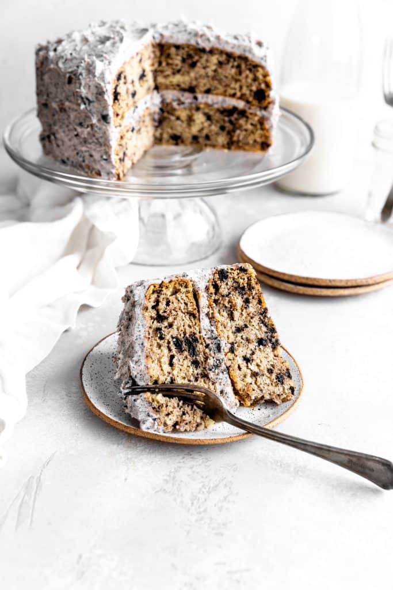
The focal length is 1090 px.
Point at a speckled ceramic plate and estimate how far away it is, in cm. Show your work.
Position in the image: (115, 413)
Opposite edges: (81, 386), (285, 418)
Apparent size = √((285 − 81)² + (418 − 386)²) = 206 px
True size ≈ 14.2 cm
Depth = focal length × true size ÷ apparent size = 1090 × 14.2 ÷ 206 = 75.1 cm
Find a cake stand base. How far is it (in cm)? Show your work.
Position in the image: (176, 231)
Opposite edges: (140, 237), (218, 225)
Apparent size = √((218 − 140)² + (237 − 225)²) = 79 px
True size ≈ 7.2 cm
Depth = focal length × true size ÷ apparent size = 1090 × 7.2 ÷ 79 = 99.3 cm
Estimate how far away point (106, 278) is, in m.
0.901
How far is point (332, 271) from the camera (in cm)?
92.5
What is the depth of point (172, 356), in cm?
74.9
